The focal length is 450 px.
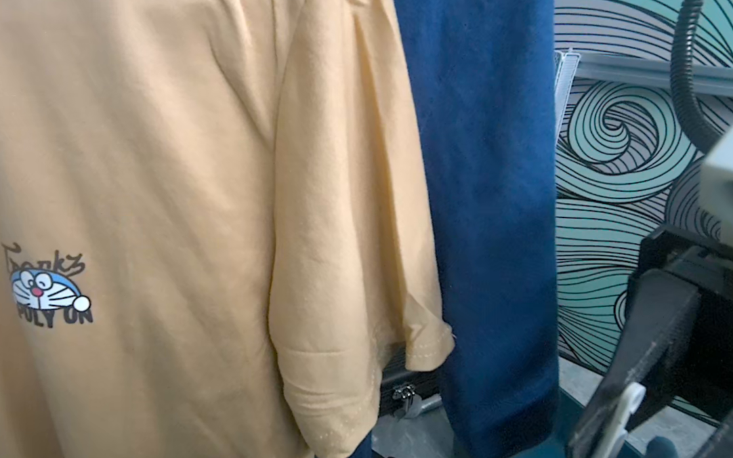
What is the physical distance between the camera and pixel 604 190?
74.7cm

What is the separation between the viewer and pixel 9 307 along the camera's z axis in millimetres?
201

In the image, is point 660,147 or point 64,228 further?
point 660,147

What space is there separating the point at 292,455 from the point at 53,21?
237 millimetres

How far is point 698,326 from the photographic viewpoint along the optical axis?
0.201m

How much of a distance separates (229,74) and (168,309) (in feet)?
0.348

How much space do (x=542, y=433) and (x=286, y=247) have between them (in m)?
0.192

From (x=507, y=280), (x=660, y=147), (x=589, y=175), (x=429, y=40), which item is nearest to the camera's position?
(x=429, y=40)

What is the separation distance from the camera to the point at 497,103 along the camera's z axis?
0.227 meters

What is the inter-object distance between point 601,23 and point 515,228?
59.6cm

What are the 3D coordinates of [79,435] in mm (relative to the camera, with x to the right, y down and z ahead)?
(-154, 104, 229)

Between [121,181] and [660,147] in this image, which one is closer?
[121,181]

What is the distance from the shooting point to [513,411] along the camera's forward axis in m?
0.263

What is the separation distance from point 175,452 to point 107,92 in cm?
18.8

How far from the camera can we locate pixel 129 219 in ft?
0.635

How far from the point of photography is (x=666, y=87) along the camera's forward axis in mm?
651

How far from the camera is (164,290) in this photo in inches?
8.21

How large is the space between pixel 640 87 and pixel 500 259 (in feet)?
1.899

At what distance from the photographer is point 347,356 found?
22.2cm

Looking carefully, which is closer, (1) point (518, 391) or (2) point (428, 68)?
(2) point (428, 68)

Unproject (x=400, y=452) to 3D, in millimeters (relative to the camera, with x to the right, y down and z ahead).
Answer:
(42, 267, 562)

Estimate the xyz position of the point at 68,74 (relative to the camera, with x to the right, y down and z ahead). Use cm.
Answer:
(-11.1, -5.3, 16.8)

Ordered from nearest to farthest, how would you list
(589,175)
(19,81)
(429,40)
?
(19,81)
(429,40)
(589,175)
